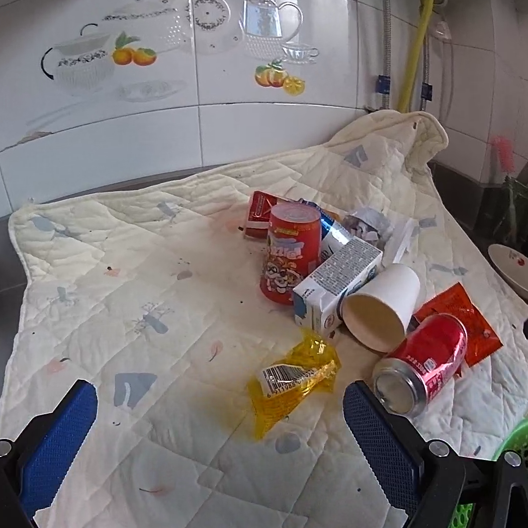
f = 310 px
i need the depth for the paper cup seen at (376, 313)
In centimeters, please. No need to be exact. Digits only. -> 28
Roughly how long would you say the red can seen at (293, 234) is, in centimeters? No need to be exact. Digits only. -> 12
How wide must the gripper open to fit around the red can seen at (293, 234), in centimeters? No need to be exact. Digits only. -> 6
